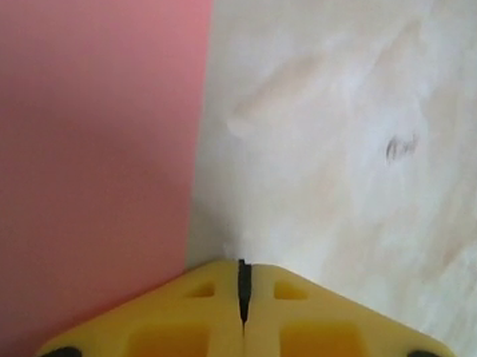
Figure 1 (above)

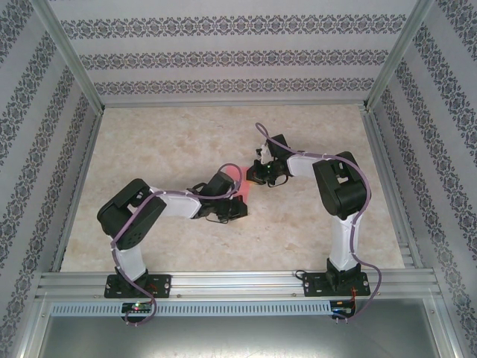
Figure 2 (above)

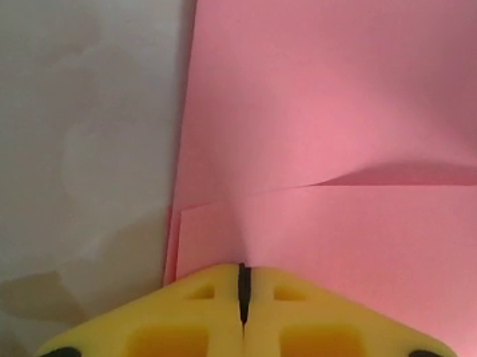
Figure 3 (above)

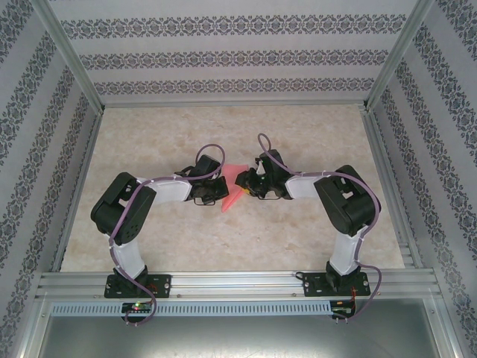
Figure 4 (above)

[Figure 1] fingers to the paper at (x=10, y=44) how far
6.0 centimeters.
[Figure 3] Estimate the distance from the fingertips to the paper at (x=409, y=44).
5.7 centimeters.
